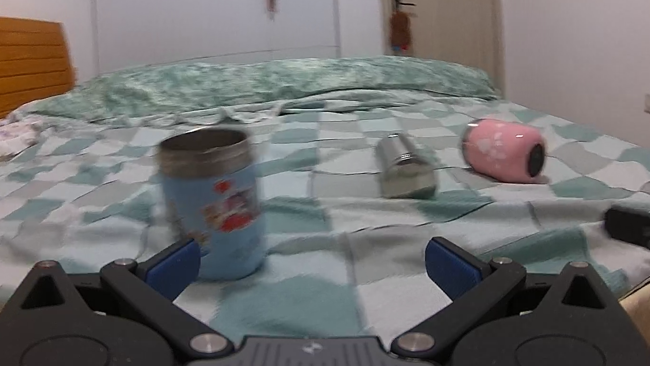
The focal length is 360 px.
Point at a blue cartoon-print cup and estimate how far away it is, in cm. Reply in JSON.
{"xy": [215, 201], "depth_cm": 24.4}
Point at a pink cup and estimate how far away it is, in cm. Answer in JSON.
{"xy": [504, 153], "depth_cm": 41.5}
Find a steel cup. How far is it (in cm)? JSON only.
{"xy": [403, 170], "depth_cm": 38.7}
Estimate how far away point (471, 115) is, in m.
0.880
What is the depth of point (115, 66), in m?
2.220
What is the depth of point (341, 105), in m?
1.044
